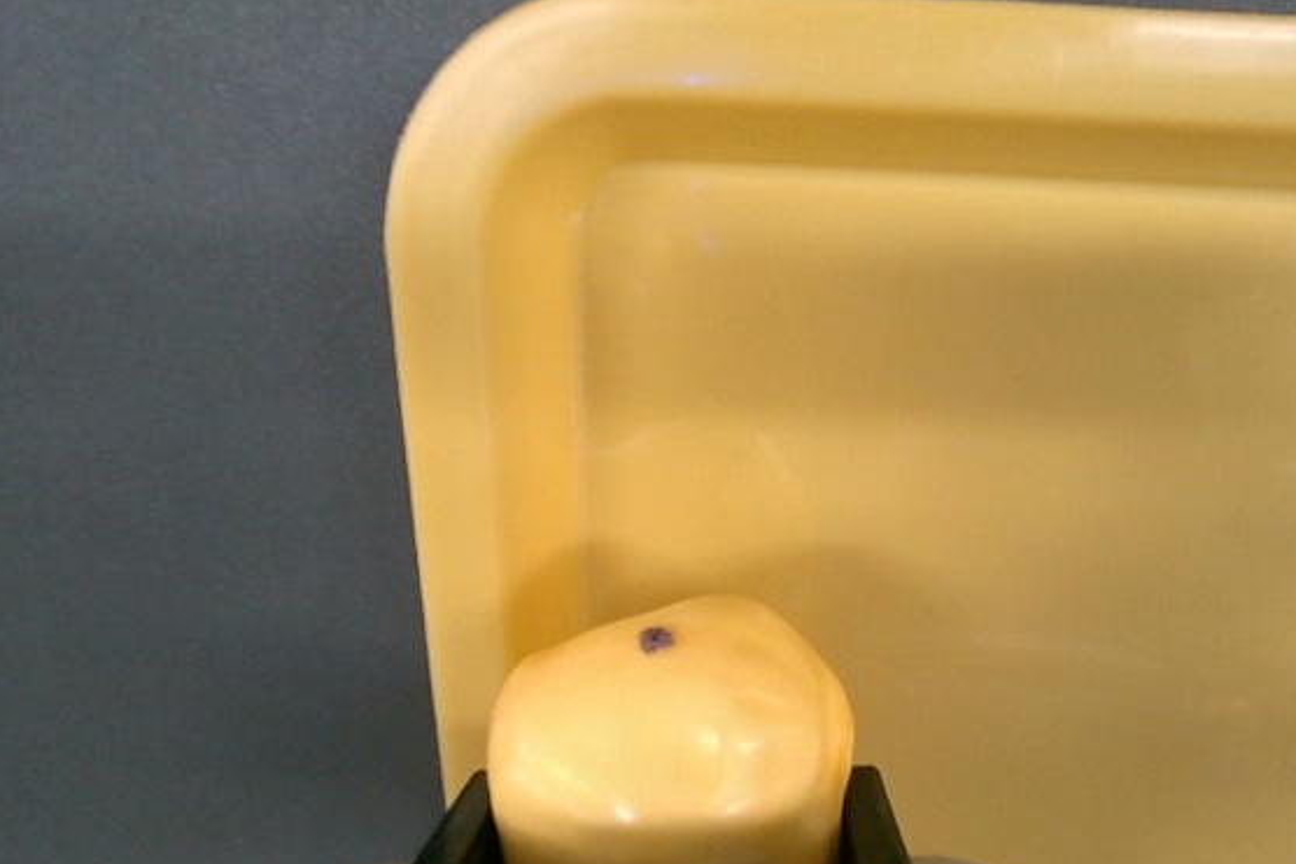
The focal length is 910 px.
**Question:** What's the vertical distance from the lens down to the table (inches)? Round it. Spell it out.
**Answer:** seven inches

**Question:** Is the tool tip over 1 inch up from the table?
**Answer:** yes

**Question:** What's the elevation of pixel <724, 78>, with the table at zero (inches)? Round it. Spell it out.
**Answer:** one inch

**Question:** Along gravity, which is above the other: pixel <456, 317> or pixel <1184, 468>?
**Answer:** pixel <456, 317>

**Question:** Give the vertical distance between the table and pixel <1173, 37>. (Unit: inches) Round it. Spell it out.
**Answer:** one inch

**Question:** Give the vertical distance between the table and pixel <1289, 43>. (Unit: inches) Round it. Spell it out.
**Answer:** one inch

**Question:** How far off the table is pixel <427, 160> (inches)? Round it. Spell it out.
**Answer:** one inch

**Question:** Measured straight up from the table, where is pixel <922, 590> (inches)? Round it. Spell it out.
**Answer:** zero inches

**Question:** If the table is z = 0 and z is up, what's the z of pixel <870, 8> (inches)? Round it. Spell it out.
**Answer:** one inch

